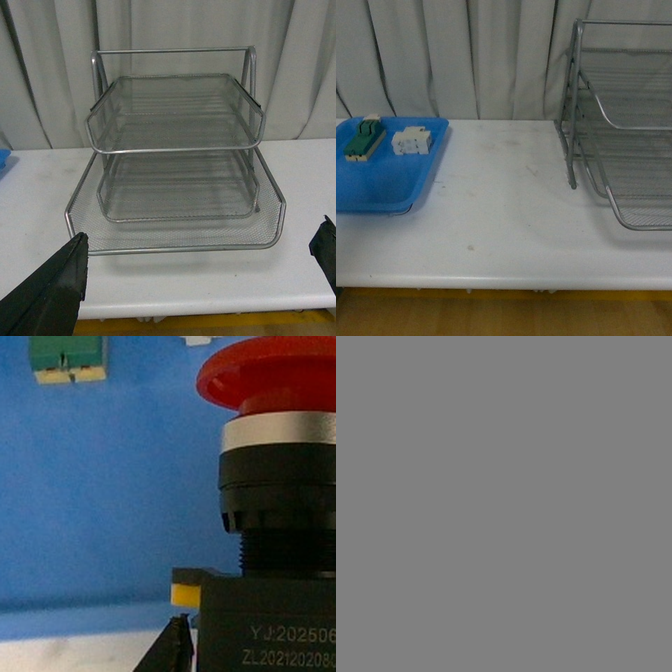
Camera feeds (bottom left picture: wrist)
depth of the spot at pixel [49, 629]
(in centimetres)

29cm.

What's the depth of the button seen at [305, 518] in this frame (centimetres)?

8cm.

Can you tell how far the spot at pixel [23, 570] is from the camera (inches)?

13in.

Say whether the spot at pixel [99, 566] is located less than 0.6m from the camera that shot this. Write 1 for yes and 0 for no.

1

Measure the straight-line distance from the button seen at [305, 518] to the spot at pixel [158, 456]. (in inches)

11in.

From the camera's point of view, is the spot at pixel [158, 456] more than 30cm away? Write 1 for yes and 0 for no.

1

